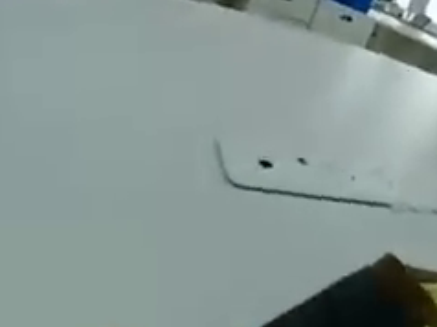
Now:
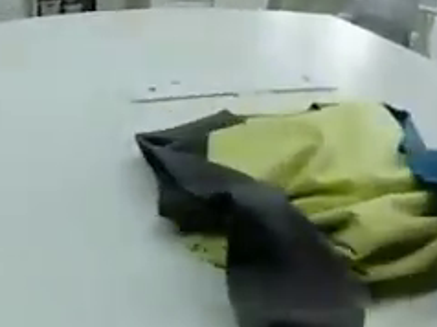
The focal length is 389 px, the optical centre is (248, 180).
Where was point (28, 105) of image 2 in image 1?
[41, 126]
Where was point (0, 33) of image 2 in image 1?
out of view
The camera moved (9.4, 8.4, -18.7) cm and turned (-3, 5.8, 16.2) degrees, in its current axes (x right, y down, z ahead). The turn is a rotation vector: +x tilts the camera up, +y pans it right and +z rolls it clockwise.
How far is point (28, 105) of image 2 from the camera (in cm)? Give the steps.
Match in image 1: (41, 126)
Lens distortion: too large to triangulate
Estimated depth: about 40.1 cm
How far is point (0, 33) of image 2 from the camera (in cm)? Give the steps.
Match in image 1: out of view, so can't triangulate
Estimated depth: about 68.2 cm
